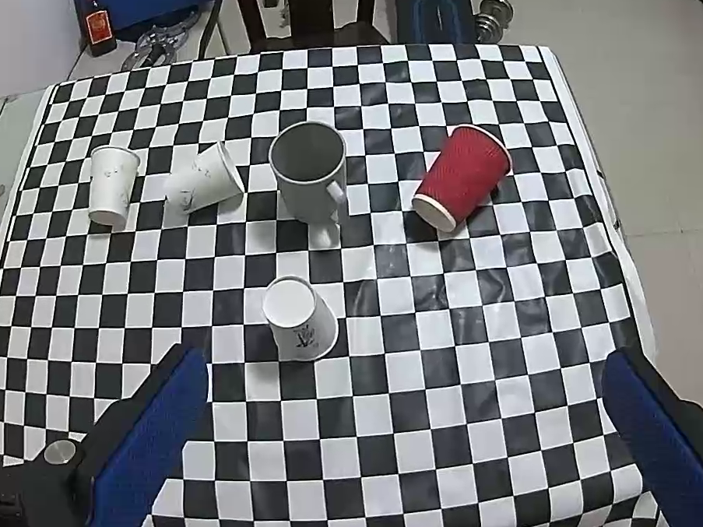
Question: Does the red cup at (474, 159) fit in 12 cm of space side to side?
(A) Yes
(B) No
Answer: (A) Yes

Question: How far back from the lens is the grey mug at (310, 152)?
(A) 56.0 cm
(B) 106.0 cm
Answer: (A) 56.0 cm

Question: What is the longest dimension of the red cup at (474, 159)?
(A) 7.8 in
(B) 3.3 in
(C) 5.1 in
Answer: (C) 5.1 in

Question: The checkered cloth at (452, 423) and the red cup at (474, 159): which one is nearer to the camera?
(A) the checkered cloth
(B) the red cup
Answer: (A) the checkered cloth

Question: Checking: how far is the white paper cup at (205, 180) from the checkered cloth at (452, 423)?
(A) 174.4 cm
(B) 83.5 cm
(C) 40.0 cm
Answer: (C) 40.0 cm

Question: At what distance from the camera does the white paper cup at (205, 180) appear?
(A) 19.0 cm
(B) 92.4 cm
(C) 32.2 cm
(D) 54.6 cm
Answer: (D) 54.6 cm

